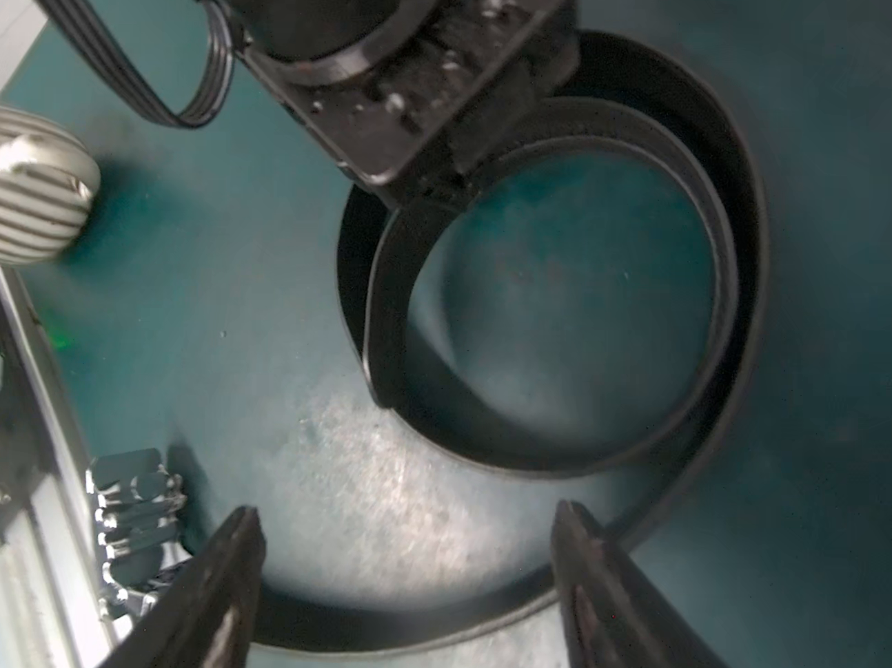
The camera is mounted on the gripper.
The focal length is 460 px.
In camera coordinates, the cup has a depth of 0.295 metres.
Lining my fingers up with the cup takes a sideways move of 0.246 metres left.
